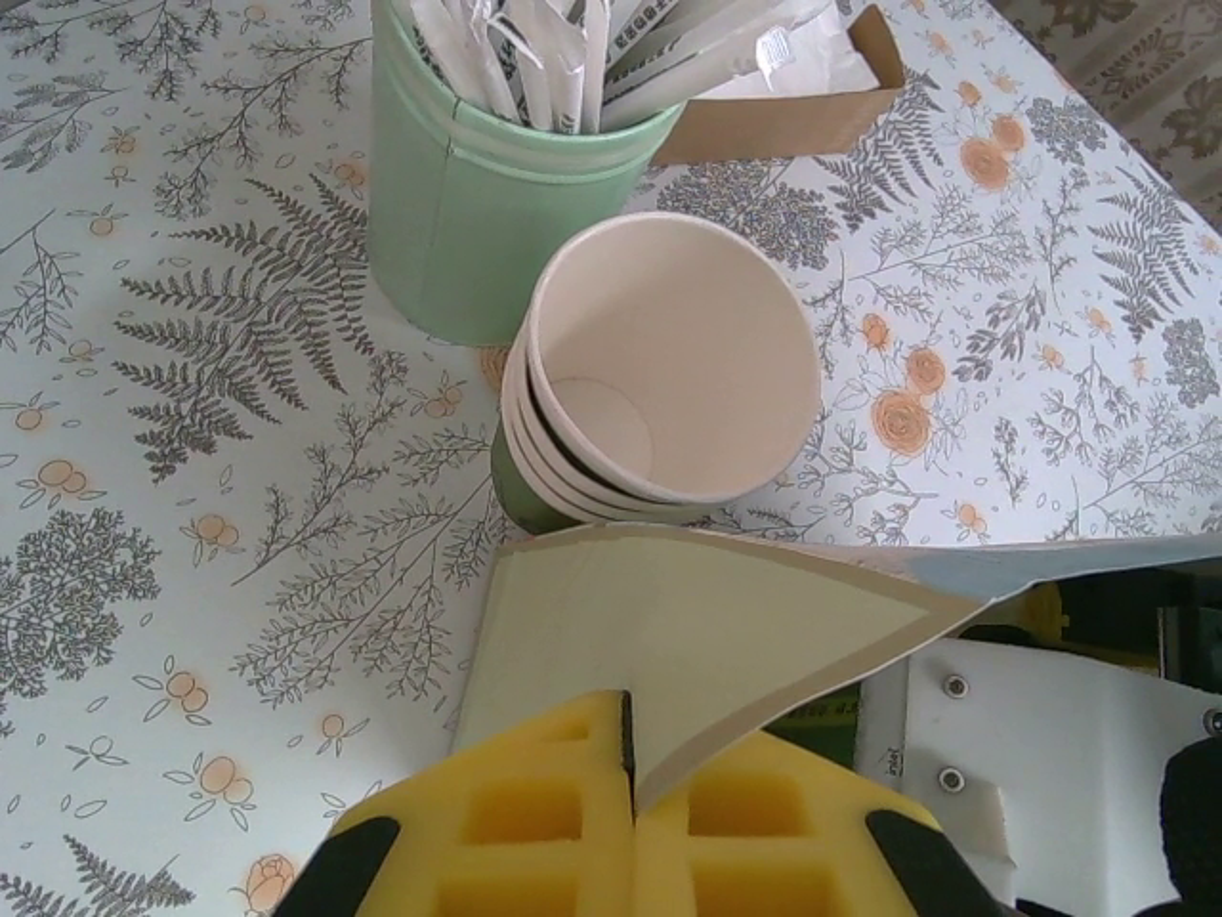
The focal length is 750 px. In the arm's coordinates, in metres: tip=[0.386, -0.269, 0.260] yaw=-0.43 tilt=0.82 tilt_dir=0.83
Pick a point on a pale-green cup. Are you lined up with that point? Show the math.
Pale-green cup: at (478, 195)
Spot straight below the gripper: (453, 712)
Error right in the picture: about -0.013 m, after correcting for the viewing angle (in raw pixels, the point is right of the landing spot)
Error up in the picture: about 0.162 m
Picture right, in the arm's axes = (cos(yaw), sin(yaw)) = (cos(-0.43), sin(-0.43)) = (0.909, -0.417)
Picture up, in the arm's axes = (-sin(yaw), cos(yaw)) = (0.417, 0.909)
Move = error right * picture right + error up * picture up = -0.013 * (0.909, -0.417) + 0.162 * (0.417, 0.909) = (0.056, 0.153) m
Target = tip + move = (0.386, -0.269) + (0.056, 0.153) = (0.442, -0.116) m
Distance to move = sqrt(0.056^2 + 0.153^2) = 0.163 m
Lined up (within 0.02 m)? 0.163 >= 0.02, so no
